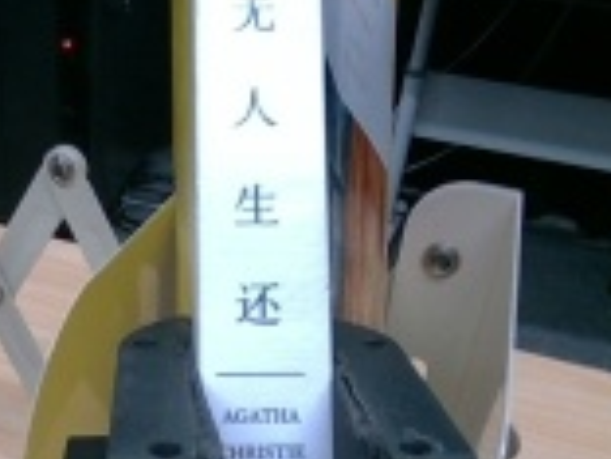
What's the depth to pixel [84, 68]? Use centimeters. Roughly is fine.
148
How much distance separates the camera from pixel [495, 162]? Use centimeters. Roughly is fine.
223
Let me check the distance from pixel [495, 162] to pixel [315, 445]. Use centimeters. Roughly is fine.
220
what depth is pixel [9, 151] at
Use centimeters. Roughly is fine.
149
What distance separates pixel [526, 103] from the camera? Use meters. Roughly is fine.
2.09
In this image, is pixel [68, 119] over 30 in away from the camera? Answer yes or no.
yes
